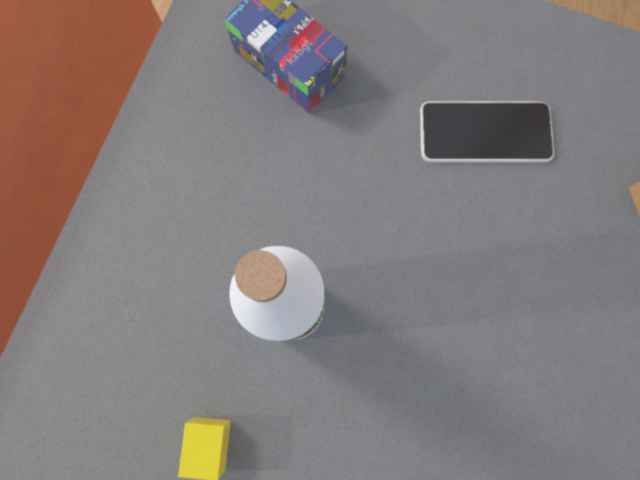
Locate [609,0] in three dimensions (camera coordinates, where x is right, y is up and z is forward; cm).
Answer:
(78.6, 65.0, 141.4)

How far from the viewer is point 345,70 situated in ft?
2.104

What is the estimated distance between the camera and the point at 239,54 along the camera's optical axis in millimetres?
658

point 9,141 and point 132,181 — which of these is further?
point 9,141

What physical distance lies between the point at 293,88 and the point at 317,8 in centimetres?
13.9

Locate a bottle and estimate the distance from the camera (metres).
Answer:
(268, 284), 0.306 metres

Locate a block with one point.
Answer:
(204, 448)

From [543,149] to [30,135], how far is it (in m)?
0.795

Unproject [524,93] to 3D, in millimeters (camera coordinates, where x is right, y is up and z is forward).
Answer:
(256, 183, 651)

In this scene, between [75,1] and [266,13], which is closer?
[266,13]

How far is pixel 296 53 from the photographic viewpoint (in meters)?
0.586

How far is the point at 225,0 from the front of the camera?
678 millimetres

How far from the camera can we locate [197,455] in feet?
1.755

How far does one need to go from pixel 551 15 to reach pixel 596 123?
6.08 inches

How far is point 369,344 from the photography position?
1.950ft

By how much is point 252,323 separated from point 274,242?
227mm

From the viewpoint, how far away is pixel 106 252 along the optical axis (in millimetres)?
616

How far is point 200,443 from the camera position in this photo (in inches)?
21.14
